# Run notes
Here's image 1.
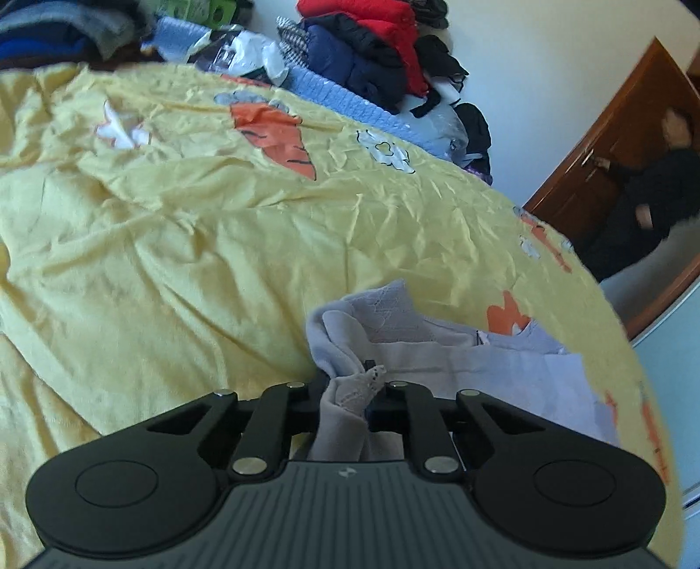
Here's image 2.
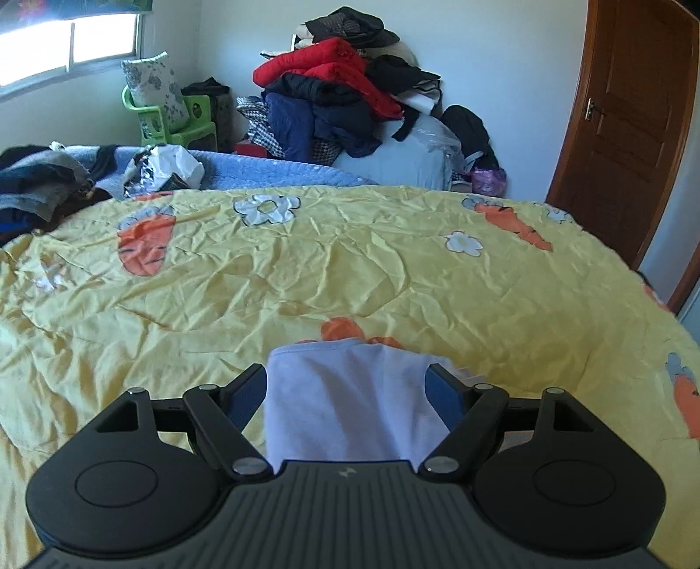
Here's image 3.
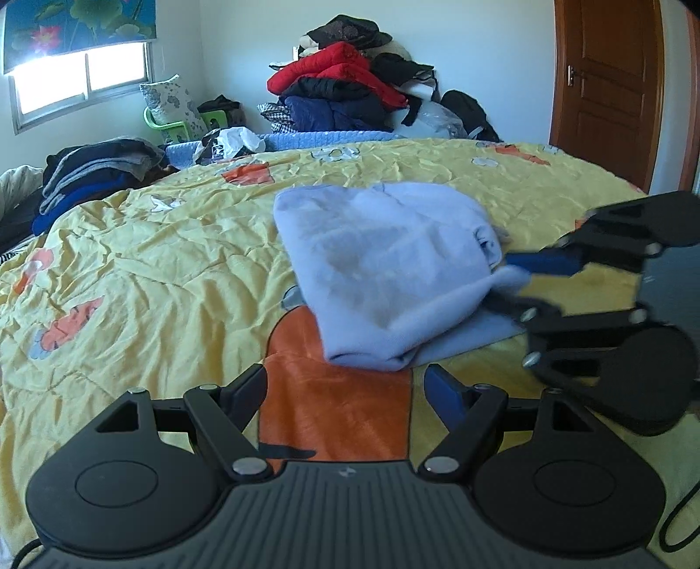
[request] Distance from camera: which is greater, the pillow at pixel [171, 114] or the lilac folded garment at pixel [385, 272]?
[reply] The pillow
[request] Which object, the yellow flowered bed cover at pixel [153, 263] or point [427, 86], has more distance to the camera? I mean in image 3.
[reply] Point [427, 86]
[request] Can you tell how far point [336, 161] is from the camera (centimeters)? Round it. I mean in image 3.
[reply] 55 cm
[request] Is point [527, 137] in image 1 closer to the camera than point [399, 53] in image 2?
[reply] Nope
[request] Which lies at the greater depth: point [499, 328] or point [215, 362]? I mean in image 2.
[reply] Point [499, 328]
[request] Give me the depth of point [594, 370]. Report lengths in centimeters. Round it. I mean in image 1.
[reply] 34 cm
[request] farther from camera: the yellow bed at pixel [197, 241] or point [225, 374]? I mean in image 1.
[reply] The yellow bed at pixel [197, 241]
